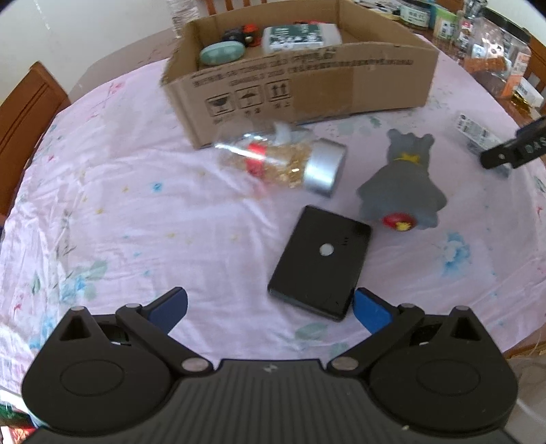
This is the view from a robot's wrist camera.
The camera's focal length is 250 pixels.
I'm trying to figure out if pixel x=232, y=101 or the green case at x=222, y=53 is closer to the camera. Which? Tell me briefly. I'd say pixel x=232, y=101.
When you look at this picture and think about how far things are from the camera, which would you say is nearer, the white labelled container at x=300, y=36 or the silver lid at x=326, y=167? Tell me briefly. The silver lid is nearer the lens.
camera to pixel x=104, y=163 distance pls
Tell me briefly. About 9.1 inches.
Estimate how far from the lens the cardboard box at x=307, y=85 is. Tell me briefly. The cardboard box at x=307, y=85 sits about 7.2 inches away.
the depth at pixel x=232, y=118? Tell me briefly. Around 7.8 inches.
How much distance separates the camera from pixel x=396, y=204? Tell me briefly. About 5.3 inches.
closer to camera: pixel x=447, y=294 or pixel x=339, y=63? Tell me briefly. Looks like pixel x=447, y=294.
